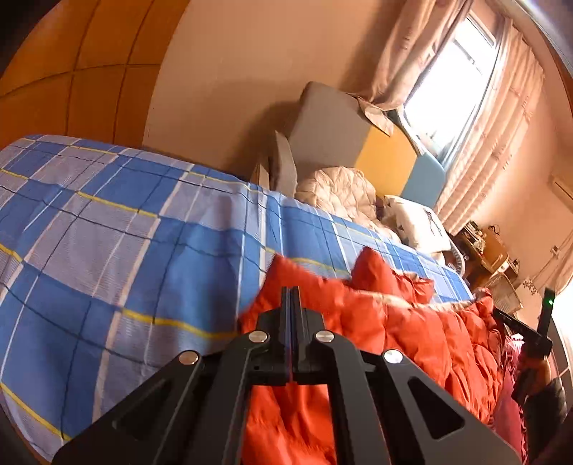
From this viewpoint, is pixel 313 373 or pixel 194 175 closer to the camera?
pixel 313 373

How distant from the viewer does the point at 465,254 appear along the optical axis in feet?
5.251

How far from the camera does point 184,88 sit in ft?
3.305

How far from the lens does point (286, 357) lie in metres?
0.071

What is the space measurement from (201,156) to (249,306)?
4.405 feet

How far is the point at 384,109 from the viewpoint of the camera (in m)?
0.982

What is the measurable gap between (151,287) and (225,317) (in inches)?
3.53

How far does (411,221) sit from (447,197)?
2.700 feet

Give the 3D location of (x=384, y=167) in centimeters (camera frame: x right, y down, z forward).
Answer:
(56.0, -41.1, 113.2)

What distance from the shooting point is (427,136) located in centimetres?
132.4

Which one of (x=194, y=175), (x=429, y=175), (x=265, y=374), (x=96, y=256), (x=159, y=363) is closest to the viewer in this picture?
(x=265, y=374)

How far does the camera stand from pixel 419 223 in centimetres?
95.2

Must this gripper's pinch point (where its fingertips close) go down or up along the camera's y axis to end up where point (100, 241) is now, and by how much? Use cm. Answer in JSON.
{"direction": "up", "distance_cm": 3.2}

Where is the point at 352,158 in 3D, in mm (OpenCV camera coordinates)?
(348, -426, 1072)

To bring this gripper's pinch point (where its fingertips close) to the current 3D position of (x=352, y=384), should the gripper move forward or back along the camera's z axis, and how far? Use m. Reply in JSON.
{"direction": "back", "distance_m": 0.079}

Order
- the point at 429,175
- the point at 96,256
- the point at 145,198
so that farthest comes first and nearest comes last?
the point at 429,175 → the point at 145,198 → the point at 96,256

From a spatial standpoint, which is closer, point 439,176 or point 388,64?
point 388,64

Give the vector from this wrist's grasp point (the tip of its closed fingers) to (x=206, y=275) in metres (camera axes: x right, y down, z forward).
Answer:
(-0.098, 0.008, 0.128)

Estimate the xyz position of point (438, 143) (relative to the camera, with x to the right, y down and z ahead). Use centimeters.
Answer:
(122.0, -77.1, 135.0)

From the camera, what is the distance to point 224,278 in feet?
0.876

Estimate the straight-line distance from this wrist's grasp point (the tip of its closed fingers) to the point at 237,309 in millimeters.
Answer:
132

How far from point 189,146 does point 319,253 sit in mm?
1273

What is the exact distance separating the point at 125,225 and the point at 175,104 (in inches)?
49.29

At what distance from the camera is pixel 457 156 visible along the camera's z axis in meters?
1.184

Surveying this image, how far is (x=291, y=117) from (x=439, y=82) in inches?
47.92

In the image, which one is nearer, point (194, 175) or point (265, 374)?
point (265, 374)

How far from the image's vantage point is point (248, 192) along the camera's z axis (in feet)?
1.426
